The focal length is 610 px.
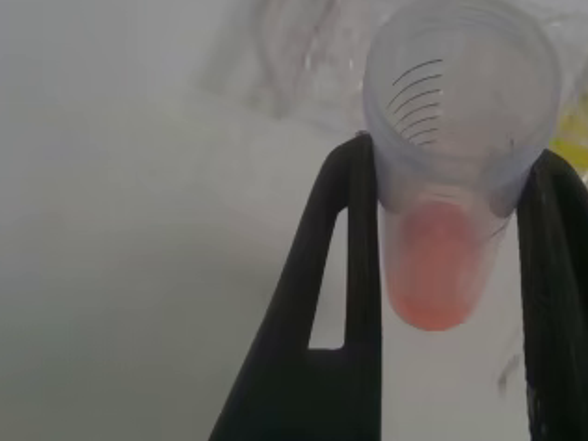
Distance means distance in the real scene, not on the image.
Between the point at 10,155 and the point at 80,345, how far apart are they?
10.5cm

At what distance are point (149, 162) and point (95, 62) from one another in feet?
0.22

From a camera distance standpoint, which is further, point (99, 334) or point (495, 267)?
point (99, 334)

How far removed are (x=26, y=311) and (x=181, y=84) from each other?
0.422 ft

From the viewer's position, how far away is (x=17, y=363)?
290mm

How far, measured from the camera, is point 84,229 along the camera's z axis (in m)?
0.30

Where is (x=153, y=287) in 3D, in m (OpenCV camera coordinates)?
(-0.062, 0.030, 0.291)

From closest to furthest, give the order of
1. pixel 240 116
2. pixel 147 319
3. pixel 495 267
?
pixel 495 267 → pixel 147 319 → pixel 240 116

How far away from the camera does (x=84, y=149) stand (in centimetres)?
31.8

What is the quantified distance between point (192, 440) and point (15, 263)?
118 millimetres

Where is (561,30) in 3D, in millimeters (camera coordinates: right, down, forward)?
(133, -95, 281)

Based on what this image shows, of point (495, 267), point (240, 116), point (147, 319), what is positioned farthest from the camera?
point (240, 116)

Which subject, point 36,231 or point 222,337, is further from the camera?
point 36,231

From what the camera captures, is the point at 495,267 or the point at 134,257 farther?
the point at 134,257

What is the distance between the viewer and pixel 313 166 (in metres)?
0.29

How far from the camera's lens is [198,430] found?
26.8 centimetres

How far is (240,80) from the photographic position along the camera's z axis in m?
0.32

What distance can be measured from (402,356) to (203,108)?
0.515 ft

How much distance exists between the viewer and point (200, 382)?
0.27 meters

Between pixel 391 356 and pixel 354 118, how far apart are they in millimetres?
114

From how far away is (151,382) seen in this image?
27.7 cm

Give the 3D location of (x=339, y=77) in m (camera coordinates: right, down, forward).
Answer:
(0.024, -0.072, 0.301)

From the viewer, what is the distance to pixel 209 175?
30.3 centimetres
